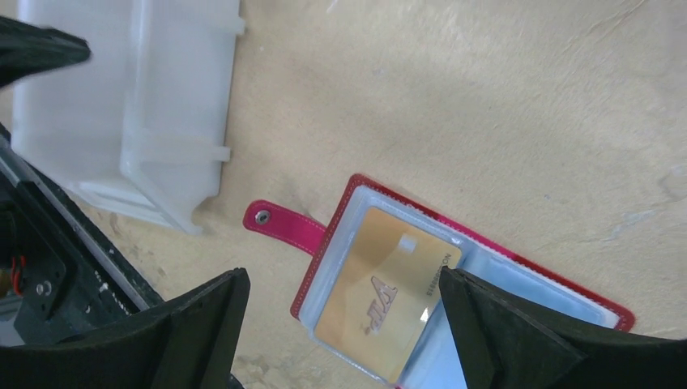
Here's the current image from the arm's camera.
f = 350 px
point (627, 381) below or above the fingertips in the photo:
below
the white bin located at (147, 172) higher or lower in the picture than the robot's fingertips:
higher
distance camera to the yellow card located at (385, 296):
19.2 centimetres
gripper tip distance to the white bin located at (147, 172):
13.3 centimetres
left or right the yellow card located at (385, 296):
right
